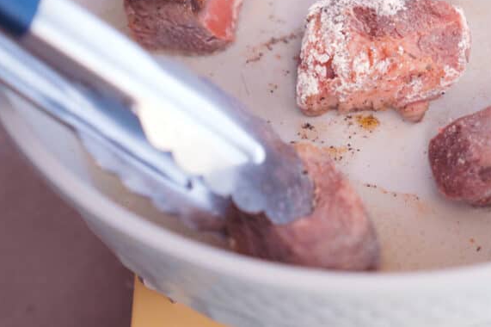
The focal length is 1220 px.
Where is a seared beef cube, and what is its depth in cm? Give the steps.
Position in the image: (380, 53)
Endpoints: (299, 65), (470, 40)
Span in pixels = sqrt((470 - 299)^2 + (65 - 40)^2) = 173 px
Physical span: about 5.3 cm
Distance from the camera = focal length * physical span / span in pixels = 1220 * 5.3 / 173 = 37.4 cm
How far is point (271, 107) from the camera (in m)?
0.379
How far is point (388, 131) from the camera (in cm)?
37.5
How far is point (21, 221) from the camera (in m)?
0.425
